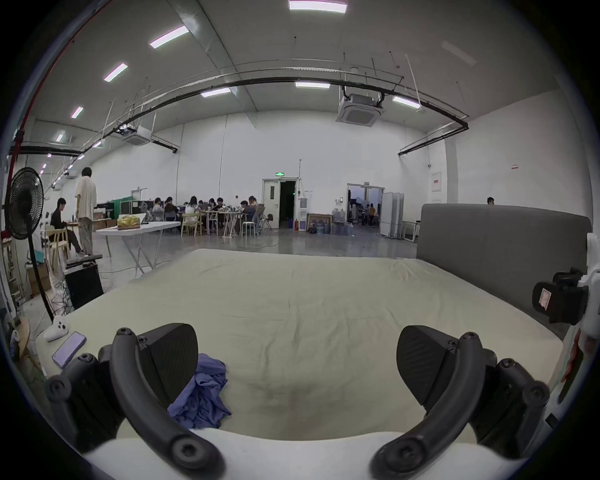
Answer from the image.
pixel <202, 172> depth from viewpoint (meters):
6.89
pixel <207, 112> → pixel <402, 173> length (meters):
9.35
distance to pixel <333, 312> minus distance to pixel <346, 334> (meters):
0.12
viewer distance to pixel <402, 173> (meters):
6.92
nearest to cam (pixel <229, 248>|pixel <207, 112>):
pixel <229, 248>
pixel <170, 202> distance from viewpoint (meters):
4.63
